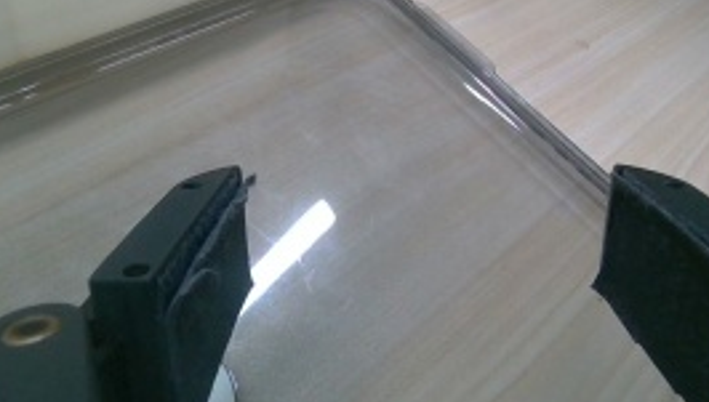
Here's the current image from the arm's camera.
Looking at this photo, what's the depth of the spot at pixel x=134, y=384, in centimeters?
That's 7.0 cm.
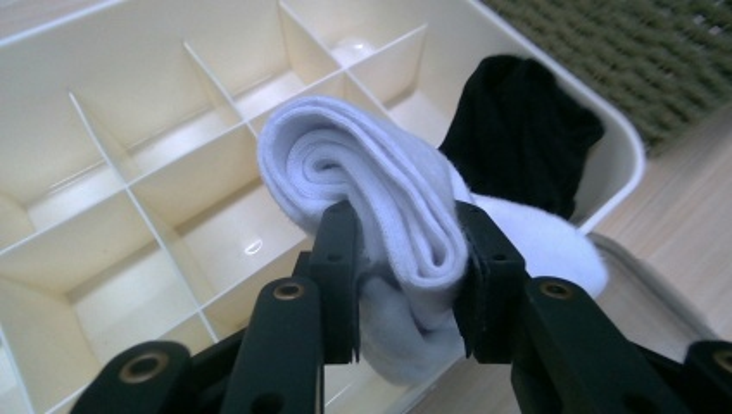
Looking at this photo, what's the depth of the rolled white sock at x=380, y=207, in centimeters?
That's 9.0 cm.
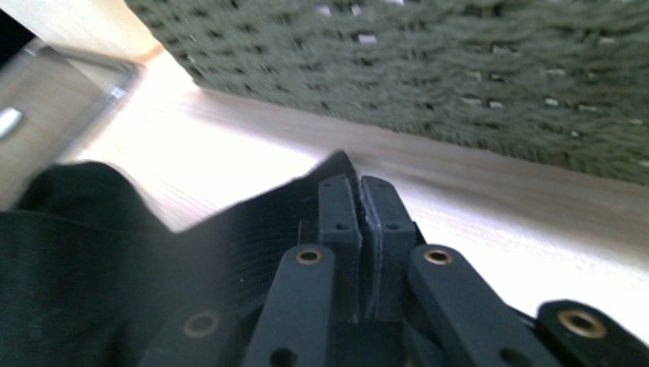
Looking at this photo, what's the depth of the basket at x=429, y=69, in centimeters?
That's 10.7 cm.
